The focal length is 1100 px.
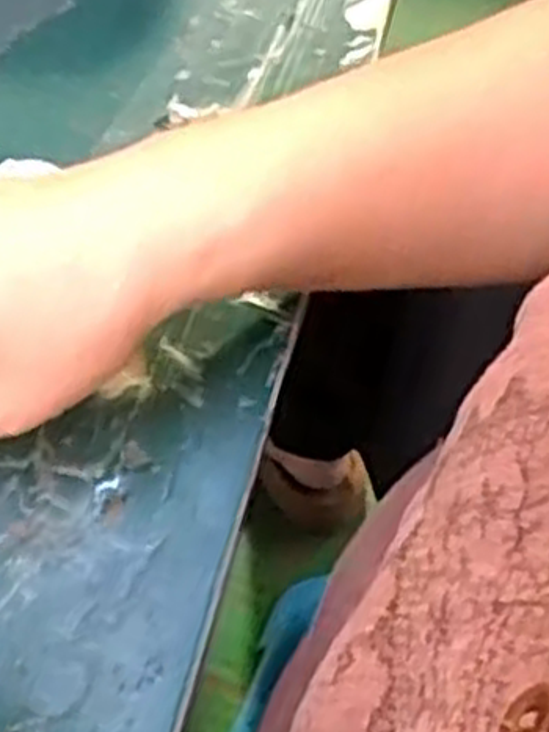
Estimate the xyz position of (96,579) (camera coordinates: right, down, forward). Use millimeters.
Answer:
(-51, 61, 315)

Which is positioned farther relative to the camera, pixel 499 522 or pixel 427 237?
pixel 427 237

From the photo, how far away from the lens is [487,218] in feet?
1.01

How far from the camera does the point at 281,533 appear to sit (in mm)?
1075

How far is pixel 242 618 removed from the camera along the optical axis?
1030 mm

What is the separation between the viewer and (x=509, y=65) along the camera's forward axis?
0.30 meters

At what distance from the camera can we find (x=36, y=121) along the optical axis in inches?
14.81

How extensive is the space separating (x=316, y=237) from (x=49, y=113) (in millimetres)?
138

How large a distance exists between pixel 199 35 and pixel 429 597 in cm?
24.6

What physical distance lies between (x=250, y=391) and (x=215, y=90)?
0.380ft

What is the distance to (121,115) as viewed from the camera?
0.38 metres

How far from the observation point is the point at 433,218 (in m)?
0.30

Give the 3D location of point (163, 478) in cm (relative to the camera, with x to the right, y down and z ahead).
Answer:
(-3.3, 3.3, 32.7)

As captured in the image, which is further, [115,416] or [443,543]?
[115,416]

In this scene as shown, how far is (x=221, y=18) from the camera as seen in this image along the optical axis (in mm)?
400

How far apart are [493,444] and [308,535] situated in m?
0.86

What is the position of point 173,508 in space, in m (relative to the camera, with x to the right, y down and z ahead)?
(-0.030, 0.042, 0.323)

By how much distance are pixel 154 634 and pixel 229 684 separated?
0.74 metres

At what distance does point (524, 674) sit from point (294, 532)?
898 millimetres

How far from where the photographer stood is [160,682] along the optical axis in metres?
0.30

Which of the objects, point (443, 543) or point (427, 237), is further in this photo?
point (427, 237)
